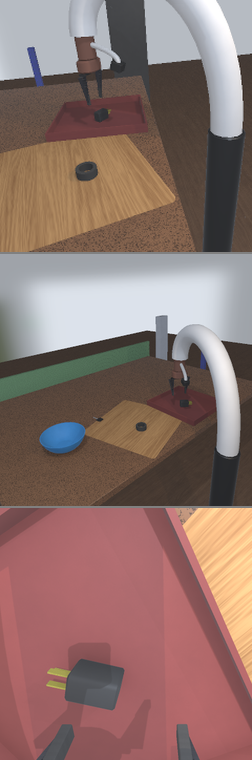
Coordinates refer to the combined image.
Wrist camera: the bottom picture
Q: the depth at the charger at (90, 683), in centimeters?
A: 17.9 cm.
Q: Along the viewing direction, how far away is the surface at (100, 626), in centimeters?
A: 19.5 cm.
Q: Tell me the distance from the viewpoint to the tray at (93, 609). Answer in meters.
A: 0.191 m.
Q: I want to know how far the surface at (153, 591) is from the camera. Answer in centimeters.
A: 17.7 cm.
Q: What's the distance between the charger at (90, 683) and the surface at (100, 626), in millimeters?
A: 49 mm.
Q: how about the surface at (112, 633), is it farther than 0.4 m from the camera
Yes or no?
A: No.
